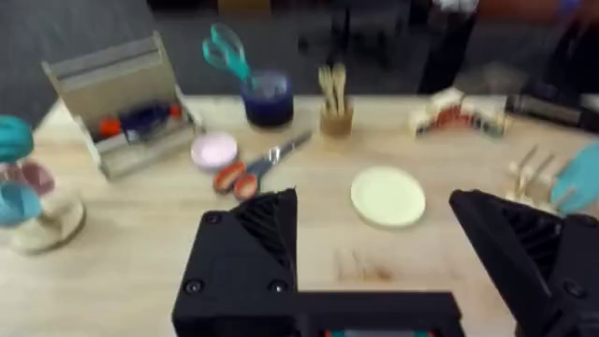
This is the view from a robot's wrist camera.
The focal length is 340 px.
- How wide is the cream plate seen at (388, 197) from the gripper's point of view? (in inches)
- 4.7 inches
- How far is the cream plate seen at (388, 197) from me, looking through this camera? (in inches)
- 21.3 inches
